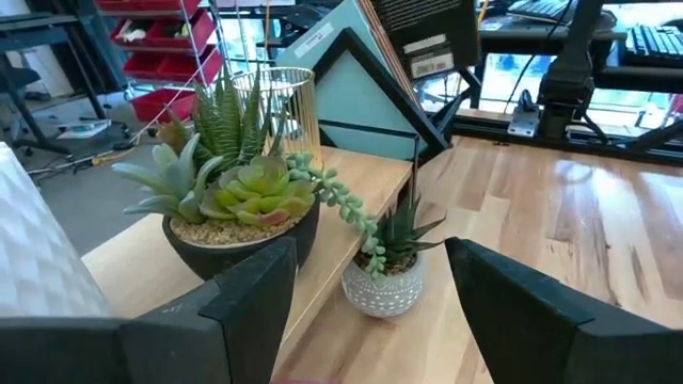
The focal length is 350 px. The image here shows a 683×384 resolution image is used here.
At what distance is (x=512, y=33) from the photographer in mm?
984

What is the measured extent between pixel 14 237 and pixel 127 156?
127.16 inches

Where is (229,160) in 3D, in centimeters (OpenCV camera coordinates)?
(-7.6, -2.3, 22.7)

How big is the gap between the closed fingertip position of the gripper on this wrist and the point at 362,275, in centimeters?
27.2

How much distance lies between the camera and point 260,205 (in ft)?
0.660

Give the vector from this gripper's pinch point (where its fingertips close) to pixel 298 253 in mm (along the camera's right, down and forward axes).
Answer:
(-40, 18, 113)

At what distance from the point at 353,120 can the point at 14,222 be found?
1.236 ft

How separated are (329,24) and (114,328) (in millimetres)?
473

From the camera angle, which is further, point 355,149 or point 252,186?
point 355,149

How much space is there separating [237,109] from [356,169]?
0.565ft

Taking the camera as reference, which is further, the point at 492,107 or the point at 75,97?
the point at 75,97

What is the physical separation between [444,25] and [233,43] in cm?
349.8

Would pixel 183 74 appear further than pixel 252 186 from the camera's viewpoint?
Yes

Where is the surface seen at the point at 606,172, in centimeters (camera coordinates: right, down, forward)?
(47.4, -4.2, 61.9)

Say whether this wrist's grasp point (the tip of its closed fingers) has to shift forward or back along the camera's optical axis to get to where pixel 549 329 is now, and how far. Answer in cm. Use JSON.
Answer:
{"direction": "back", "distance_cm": 4.5}

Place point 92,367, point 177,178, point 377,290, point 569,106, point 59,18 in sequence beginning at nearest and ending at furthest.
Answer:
point 92,367 < point 177,178 < point 377,290 < point 569,106 < point 59,18

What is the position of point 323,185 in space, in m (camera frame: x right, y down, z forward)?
(-0.016, -0.008, 0.268)

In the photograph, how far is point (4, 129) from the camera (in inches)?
118.65

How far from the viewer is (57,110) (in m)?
3.384

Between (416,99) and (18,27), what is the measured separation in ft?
12.120

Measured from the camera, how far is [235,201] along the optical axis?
0.203 m

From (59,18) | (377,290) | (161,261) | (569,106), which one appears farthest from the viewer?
(59,18)

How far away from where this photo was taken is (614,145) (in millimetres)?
662

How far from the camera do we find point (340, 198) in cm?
27.4

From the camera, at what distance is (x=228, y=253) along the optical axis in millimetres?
193

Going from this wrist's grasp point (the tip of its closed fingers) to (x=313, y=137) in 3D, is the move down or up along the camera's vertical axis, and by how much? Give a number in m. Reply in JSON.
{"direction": "up", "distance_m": 0.078}

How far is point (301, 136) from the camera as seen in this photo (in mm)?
336
